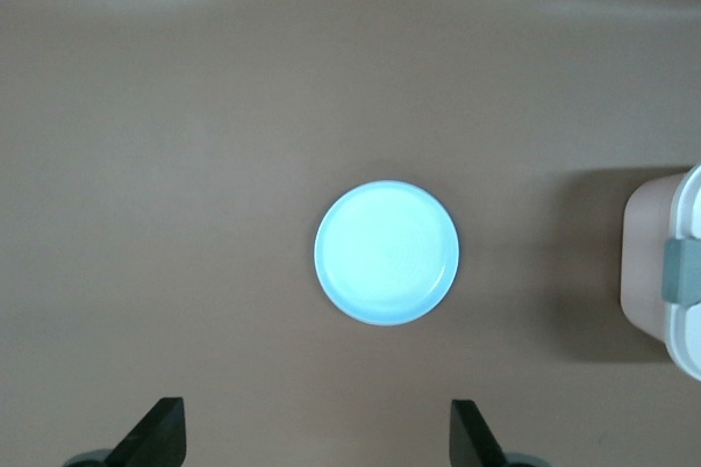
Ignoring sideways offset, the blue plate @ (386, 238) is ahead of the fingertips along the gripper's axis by 0.433 m.
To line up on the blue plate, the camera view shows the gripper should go up.
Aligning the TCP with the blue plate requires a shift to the right.
